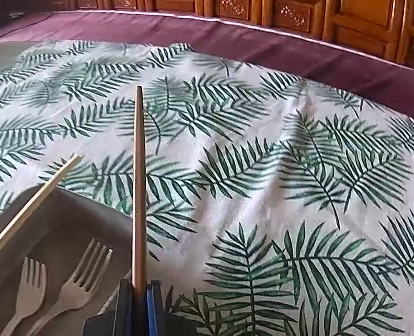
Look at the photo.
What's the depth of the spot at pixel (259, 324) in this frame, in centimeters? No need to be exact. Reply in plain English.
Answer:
The spot at pixel (259, 324) sits 21 cm from the camera.
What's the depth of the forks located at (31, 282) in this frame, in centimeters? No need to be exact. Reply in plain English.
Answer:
The forks located at (31, 282) sits 21 cm from the camera.
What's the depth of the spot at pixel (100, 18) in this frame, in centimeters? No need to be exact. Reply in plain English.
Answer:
The spot at pixel (100, 18) sits 115 cm from the camera.
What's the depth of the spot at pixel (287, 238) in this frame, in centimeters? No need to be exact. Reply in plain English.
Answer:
The spot at pixel (287, 238) sits 27 cm from the camera.
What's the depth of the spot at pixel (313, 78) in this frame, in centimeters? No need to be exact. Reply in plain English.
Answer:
The spot at pixel (313, 78) sits 74 cm from the camera.
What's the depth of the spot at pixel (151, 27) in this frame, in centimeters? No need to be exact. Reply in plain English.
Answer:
The spot at pixel (151, 27) sits 102 cm from the camera.
